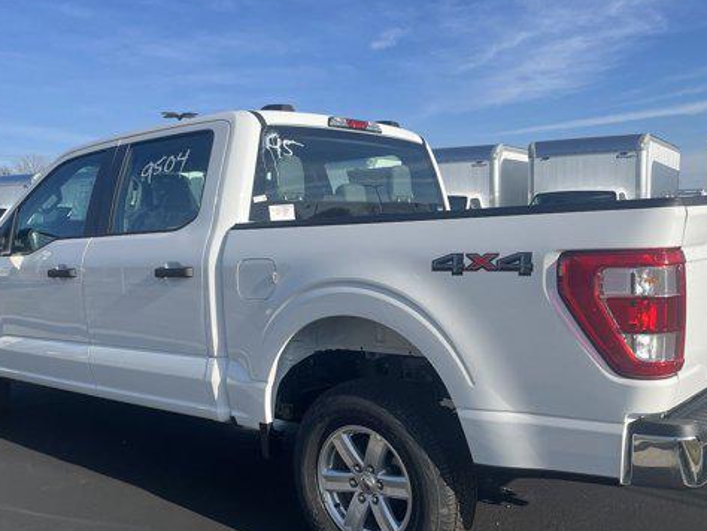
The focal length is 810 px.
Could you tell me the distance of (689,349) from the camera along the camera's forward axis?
280 cm

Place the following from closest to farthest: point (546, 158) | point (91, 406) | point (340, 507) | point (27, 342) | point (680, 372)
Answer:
point (680, 372), point (340, 507), point (27, 342), point (91, 406), point (546, 158)

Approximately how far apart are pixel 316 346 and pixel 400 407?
564mm

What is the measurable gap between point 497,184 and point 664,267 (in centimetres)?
1548

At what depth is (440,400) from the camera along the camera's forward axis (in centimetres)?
346

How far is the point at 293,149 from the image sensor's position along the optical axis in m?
4.28

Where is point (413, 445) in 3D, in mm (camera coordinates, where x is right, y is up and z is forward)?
(239, -711, 3176)

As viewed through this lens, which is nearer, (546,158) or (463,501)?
(463,501)

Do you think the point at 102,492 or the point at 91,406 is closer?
the point at 102,492

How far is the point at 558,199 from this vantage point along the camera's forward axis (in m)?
16.2

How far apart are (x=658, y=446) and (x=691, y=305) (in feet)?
1.65

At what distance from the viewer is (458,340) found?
301 cm

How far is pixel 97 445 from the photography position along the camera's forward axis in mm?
5547

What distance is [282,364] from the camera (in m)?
3.67

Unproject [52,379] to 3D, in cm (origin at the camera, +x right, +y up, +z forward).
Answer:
(-185, -70, 497)

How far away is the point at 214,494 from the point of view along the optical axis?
451 centimetres

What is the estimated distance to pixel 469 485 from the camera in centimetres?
323

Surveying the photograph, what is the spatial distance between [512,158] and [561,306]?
53.6 ft

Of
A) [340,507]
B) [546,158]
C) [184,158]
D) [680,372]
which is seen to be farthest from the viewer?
[546,158]

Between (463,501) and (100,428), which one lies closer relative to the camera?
(463,501)

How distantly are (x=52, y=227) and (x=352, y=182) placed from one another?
76.2 inches

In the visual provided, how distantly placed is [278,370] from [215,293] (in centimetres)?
51

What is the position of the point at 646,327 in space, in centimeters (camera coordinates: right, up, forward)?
(97, -21, 267)
